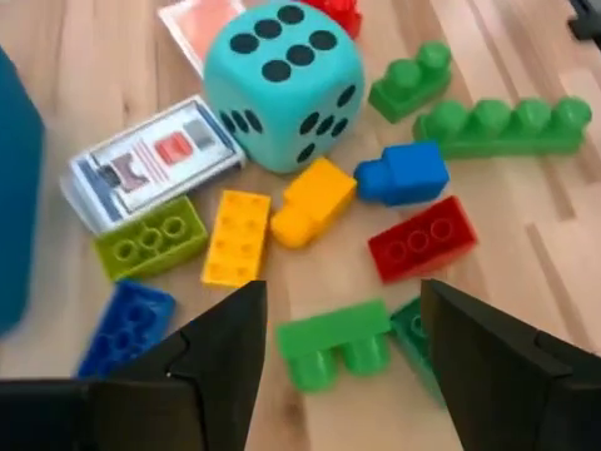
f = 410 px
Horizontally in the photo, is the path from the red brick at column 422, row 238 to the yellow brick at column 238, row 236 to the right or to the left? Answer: left
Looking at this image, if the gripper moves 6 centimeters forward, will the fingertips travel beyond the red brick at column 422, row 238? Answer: nope
